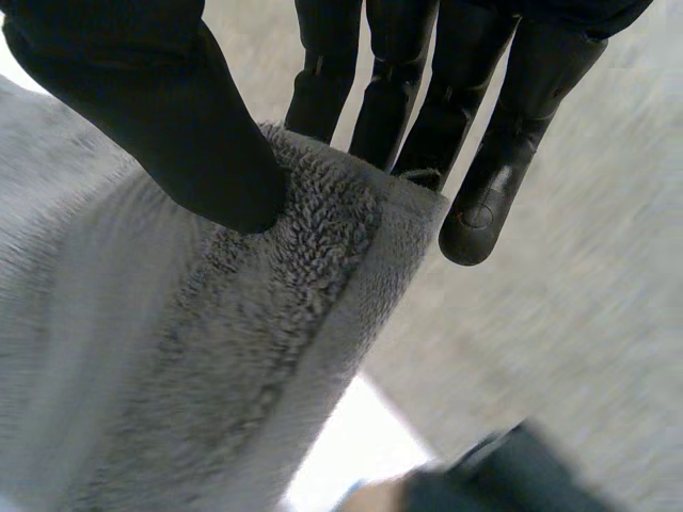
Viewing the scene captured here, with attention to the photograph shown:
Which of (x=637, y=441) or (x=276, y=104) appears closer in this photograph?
(x=637, y=441)

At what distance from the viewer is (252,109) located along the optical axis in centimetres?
73.2

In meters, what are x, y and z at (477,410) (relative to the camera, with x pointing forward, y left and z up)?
(0.623, -0.208, -0.235)

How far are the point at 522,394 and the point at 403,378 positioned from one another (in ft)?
0.564

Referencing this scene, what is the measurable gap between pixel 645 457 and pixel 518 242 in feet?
1.069

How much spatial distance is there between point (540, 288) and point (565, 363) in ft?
0.355

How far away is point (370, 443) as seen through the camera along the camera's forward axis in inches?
21.65

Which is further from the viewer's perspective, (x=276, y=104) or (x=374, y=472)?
(x=276, y=104)

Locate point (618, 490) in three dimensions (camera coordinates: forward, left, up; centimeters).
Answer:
(56.4, -38.0, -32.2)

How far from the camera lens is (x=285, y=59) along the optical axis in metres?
0.706

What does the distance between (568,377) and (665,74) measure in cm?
41.4

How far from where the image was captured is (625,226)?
549 mm

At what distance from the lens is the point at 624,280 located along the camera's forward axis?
0.552 metres

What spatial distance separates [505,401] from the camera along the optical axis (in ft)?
1.997

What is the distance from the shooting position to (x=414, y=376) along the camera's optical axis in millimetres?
653

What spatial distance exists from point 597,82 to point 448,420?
20.49 inches

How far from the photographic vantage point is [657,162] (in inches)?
21.02

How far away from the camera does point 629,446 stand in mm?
558

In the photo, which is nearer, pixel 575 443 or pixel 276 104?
pixel 575 443

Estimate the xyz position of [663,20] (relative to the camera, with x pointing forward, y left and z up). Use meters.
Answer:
(0.527, -0.411, 0.293)

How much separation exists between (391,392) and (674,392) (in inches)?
14.81
